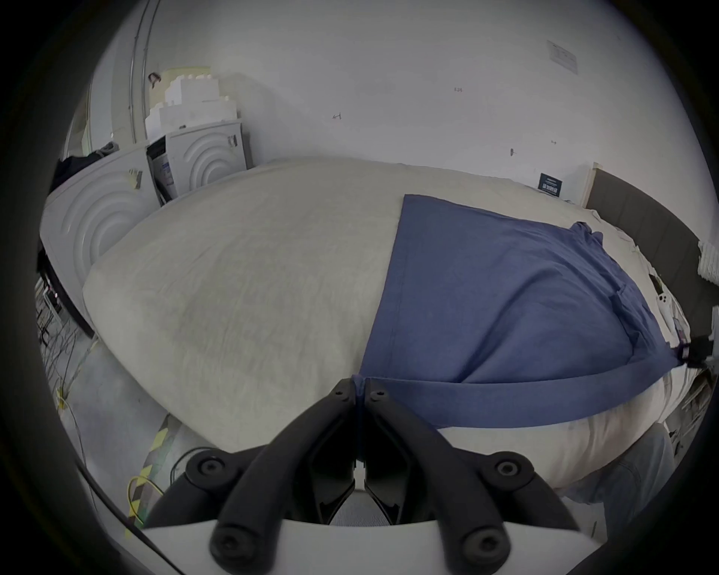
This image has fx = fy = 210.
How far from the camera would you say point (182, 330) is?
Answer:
Roughly 179mm from the viewpoint.
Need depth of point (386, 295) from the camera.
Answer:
That's 219mm.
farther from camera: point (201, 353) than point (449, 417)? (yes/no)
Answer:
yes
